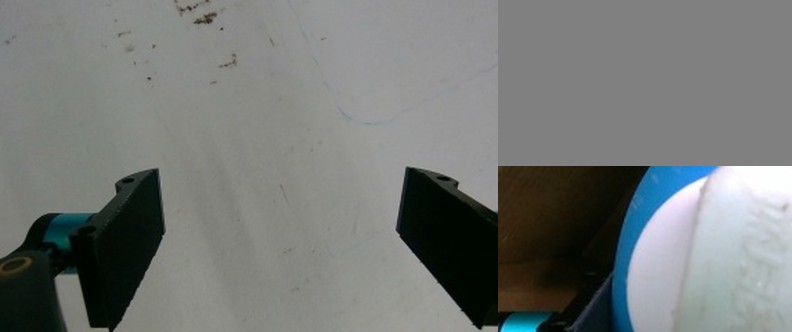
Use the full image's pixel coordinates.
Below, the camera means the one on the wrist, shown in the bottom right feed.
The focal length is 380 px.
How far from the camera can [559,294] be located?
0.555 feet

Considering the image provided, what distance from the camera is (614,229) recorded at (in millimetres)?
239

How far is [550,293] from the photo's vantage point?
164 mm

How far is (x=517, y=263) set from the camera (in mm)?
168

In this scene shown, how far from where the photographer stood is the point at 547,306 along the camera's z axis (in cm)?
15.1

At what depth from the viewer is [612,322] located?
8.8 cm
